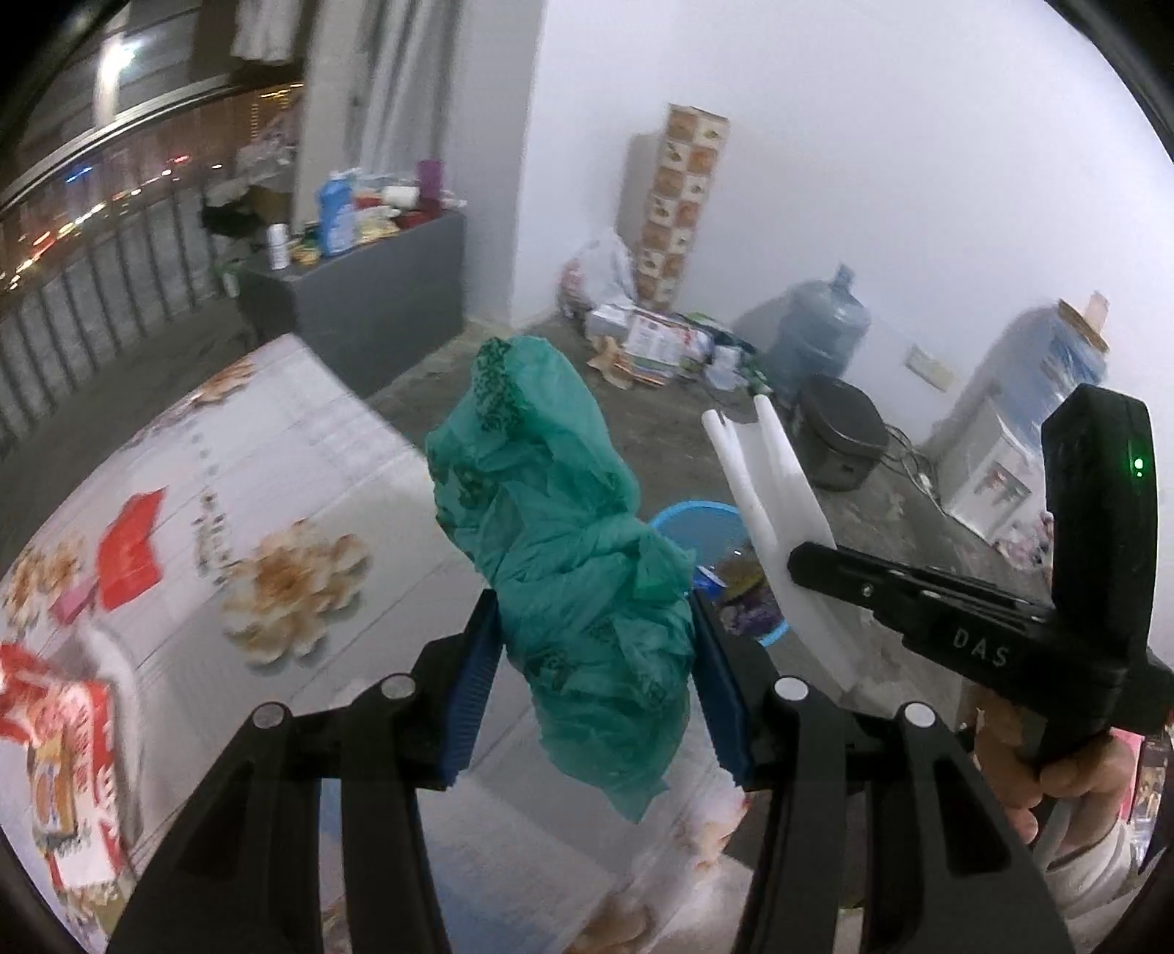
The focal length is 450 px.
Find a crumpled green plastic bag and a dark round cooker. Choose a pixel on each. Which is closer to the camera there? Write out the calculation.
Crumpled green plastic bag: at (566, 529), depth ≈ 10.6 cm
Dark round cooker: at (844, 441), depth ≈ 94.1 cm
Depths: 10.6 < 94.1
Closer to the camera: crumpled green plastic bag
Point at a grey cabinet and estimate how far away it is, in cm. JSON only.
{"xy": [382, 287], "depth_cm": 89.8}
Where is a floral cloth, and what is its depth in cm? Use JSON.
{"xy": [243, 514], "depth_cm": 26.4}
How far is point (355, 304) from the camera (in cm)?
85.3
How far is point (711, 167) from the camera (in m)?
1.064
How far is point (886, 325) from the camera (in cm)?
113.9
